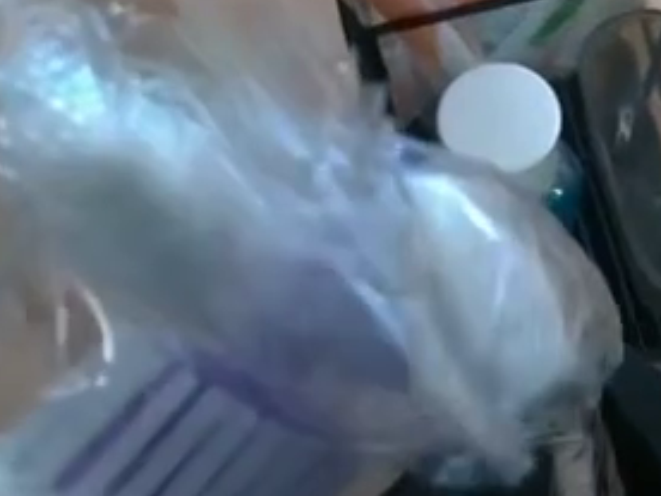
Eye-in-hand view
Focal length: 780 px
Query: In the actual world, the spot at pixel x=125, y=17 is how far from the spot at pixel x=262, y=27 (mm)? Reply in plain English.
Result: As the crow flies, the spot at pixel x=125, y=17 to the spot at pixel x=262, y=27 is 43 mm.
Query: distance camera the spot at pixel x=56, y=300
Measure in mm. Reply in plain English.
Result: Along the camera's viewing axis, the spot at pixel x=56, y=300 is 240 mm out.
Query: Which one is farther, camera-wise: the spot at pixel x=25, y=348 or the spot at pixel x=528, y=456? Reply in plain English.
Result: As for the spot at pixel x=25, y=348 and the spot at pixel x=528, y=456, the farther away is the spot at pixel x=25, y=348.
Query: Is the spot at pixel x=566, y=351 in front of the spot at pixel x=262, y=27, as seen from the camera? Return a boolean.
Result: true
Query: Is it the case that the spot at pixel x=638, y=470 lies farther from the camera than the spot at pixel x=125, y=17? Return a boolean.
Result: false
